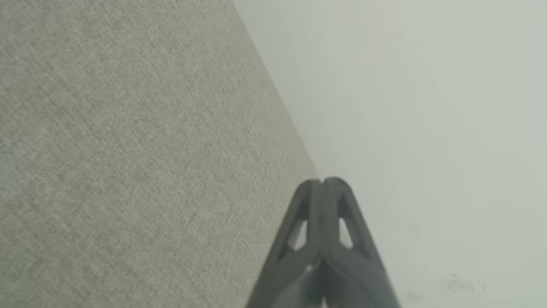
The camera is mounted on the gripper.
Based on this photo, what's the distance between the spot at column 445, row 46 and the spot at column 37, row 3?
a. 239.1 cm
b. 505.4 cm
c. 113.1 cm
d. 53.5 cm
d.
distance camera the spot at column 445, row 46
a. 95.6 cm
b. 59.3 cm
b.
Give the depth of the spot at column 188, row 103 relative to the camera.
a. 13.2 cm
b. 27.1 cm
b.
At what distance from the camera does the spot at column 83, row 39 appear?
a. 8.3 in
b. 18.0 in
a.
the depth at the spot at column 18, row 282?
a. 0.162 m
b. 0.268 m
a.
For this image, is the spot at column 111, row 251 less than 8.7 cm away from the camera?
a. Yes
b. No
b.
